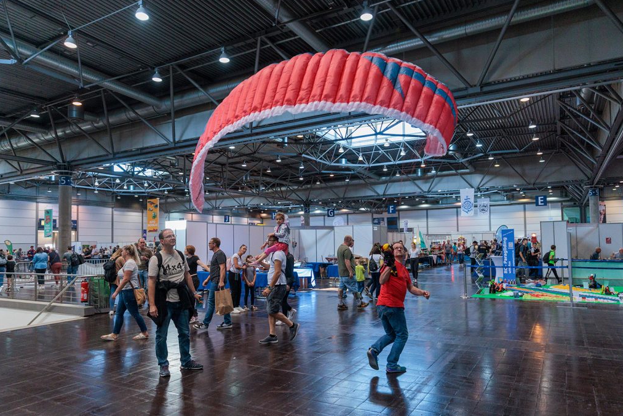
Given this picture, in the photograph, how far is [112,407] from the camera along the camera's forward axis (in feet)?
15.4

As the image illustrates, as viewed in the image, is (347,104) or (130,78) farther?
(130,78)

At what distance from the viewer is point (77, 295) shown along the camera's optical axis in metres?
13.6

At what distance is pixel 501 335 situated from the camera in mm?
7941

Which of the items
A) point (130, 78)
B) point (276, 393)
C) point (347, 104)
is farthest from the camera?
point (130, 78)

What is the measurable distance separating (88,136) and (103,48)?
5.92 m

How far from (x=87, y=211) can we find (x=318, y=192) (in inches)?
897

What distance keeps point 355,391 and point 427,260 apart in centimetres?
2761

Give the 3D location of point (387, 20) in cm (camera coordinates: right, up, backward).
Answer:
(183, 452, -1047)

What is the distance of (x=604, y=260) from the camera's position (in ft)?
60.7

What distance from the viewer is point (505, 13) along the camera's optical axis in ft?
31.3

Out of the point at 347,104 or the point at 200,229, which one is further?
the point at 200,229

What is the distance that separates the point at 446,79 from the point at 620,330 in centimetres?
651

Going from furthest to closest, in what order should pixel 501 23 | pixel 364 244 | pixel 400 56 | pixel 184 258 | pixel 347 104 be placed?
pixel 364 244
pixel 400 56
pixel 501 23
pixel 184 258
pixel 347 104

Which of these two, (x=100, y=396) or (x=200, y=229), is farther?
(x=200, y=229)

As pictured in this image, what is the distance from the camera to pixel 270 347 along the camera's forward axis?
7223 mm

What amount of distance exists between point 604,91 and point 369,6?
955cm

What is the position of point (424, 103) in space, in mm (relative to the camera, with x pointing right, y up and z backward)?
(1006, 937, -3875)

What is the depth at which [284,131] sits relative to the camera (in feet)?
41.2

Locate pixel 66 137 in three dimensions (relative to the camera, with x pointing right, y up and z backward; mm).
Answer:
(-10729, 3079, -18983)

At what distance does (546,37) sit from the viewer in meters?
9.48

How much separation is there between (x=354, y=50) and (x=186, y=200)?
36.4 metres

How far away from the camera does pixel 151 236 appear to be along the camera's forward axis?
4631 cm
